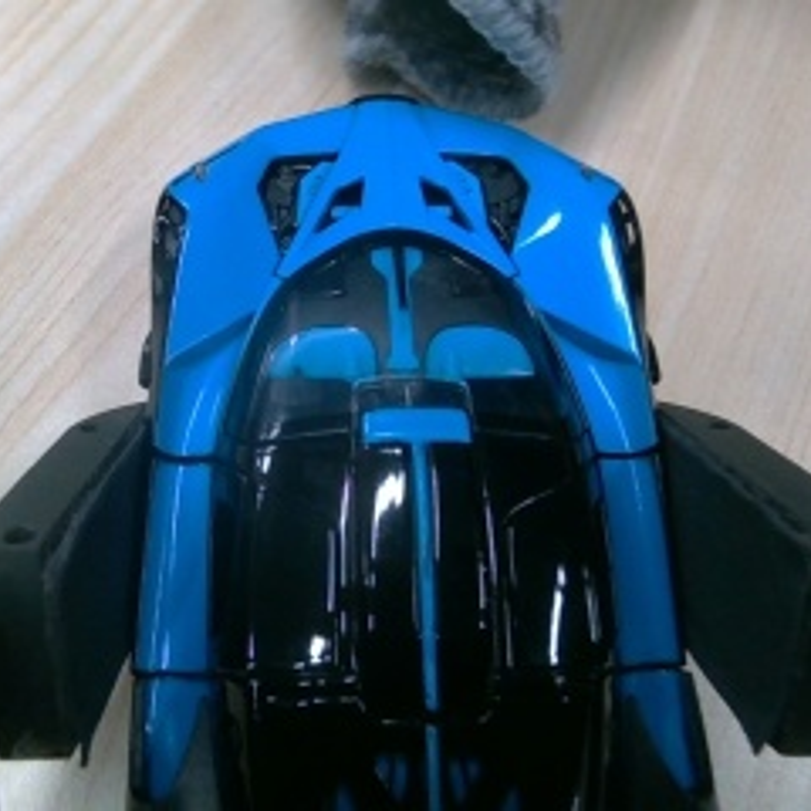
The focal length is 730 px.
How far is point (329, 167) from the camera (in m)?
0.090
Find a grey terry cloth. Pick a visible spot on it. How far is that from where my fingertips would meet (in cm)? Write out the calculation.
Where the fingertips would meet: at (391, 448), depth ≈ 11.2 cm
Grey terry cloth: at (471, 48), depth ≈ 13.5 cm
Ahead = object depth − fingertip depth = 13.5 − 11.2 = 2.3 cm
Right of the fingertips ≈ 1.7 cm
Down from the fingertips ≈ -7.2 cm
Straight-line distance = √(ahead² + right² + down²) = √(2.3² + 1.7² + (-7.2)²) = 7.7 cm
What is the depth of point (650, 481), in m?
0.079
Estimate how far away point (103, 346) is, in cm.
12.0
